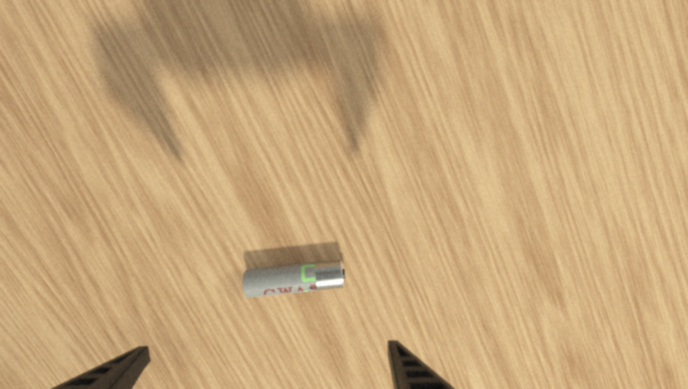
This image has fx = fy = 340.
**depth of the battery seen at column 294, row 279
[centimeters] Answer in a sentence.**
Along the camera's viewing axis, the battery seen at column 294, row 279 is 16.9 cm out.

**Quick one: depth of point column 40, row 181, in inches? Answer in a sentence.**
In this image, the depth of point column 40, row 181 is roughly 6.8 in.

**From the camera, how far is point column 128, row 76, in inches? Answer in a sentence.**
Relative to the camera, point column 128, row 76 sits at a depth of 6.4 in.

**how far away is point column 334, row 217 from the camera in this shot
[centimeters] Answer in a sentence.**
The camera sees point column 334, row 217 at a depth of 17.7 cm.

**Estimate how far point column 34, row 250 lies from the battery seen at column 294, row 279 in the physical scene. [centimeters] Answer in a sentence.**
In the real scene, the battery seen at column 294, row 279 and point column 34, row 250 are separated by 14.0 cm, point to point.

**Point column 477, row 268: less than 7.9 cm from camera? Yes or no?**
No.

